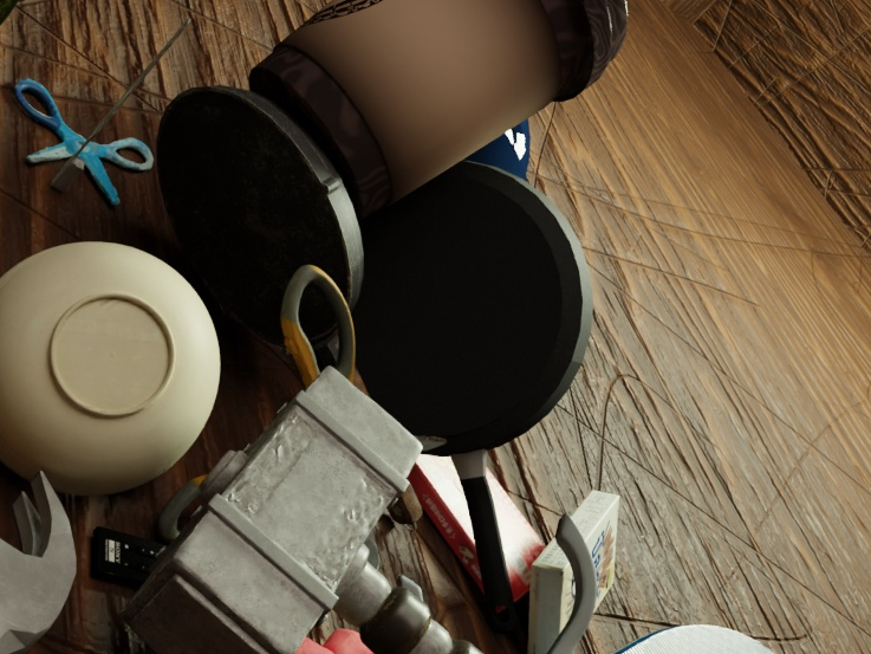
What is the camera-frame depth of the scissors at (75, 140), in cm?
86.3
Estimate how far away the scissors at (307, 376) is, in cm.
69.7
